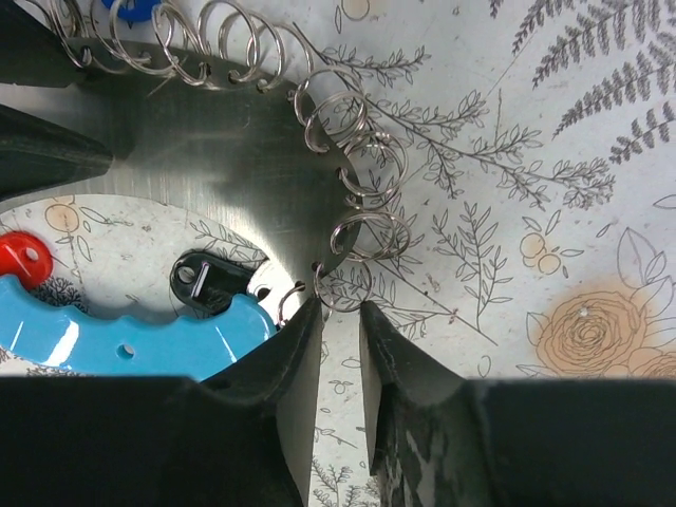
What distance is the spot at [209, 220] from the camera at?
15.2 centimeters
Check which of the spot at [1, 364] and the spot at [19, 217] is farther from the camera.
The spot at [1, 364]
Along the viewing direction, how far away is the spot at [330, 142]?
14.0 centimeters
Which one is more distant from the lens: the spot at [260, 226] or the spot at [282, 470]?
The spot at [260, 226]
